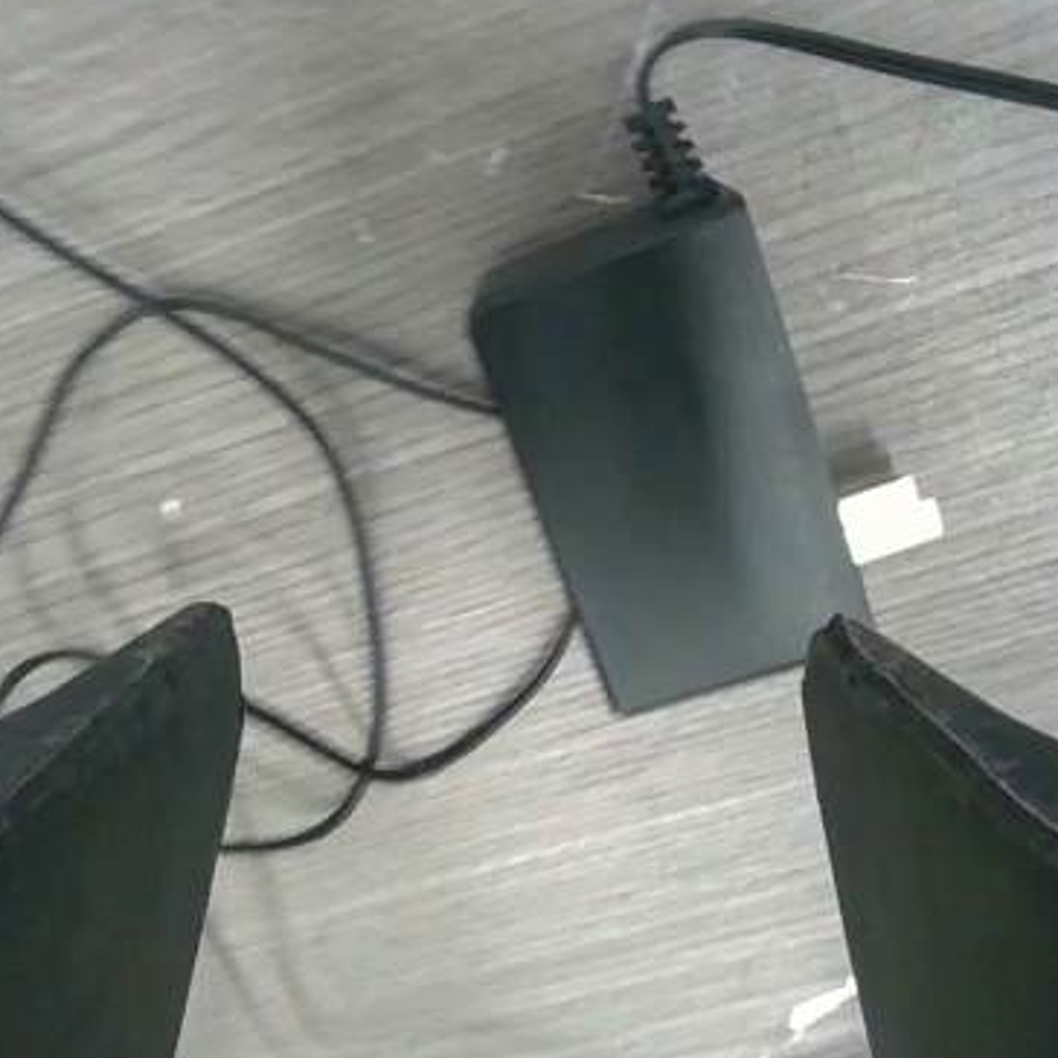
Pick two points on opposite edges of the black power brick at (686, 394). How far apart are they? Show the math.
Physical span ~ 4.4 cm
Edge pixels: (513, 452), (794, 359)
Span in pixels = sqrt((794 - 513)**2 + (452 - 359)**2) = 296 px
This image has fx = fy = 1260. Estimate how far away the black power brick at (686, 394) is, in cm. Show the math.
Distance = focal length * physical span / span in pixels = 1260 * 4.4 / 296 = 18.7 cm
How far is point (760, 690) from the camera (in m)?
0.234
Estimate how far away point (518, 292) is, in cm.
18.4
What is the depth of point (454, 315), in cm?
21.4
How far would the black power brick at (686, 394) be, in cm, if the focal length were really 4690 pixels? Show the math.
Distance = focal length * physical span / span in pixels = 4690 * 4.4 / 296 = 69.7 cm
